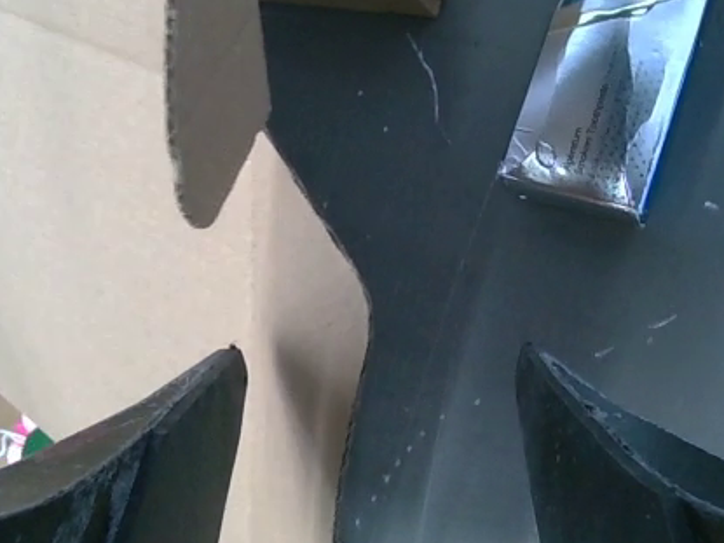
the paper box at x=54, y=72 horizontal offset from tool tip - Left by 86 millimetres.
fingertips to the paper box at x=54, y=72 along approach axis - 74 millimetres.
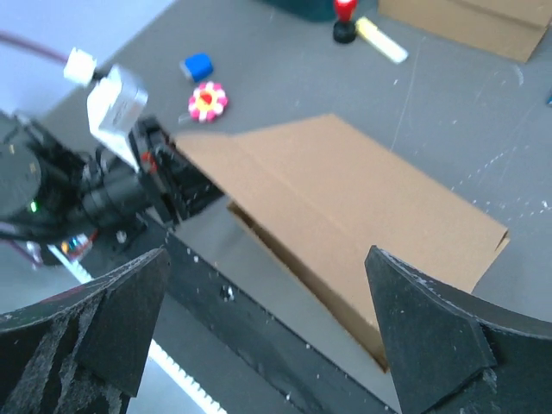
the box at x=315, y=189 horizontal offset from tool tip - Right by 40 millimetres.
fingertips to the box at x=315, y=189 along approach axis - 135 millimetres.
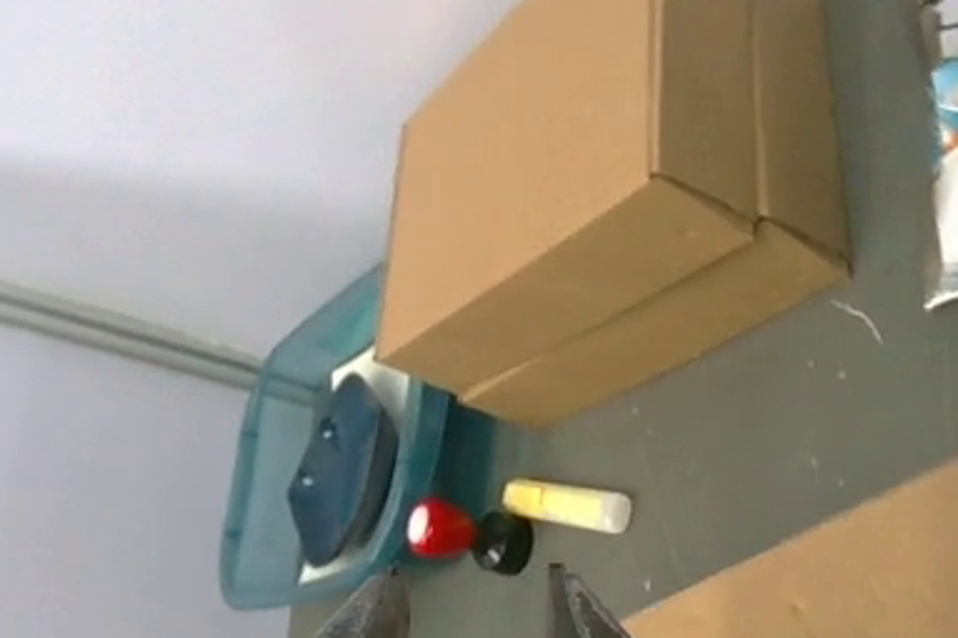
the box at x=631, y=136 horizontal offset from tool tip - Right by 63 millimetres.
fingertips to the box at x=631, y=136 along approach axis - 307 millimetres.
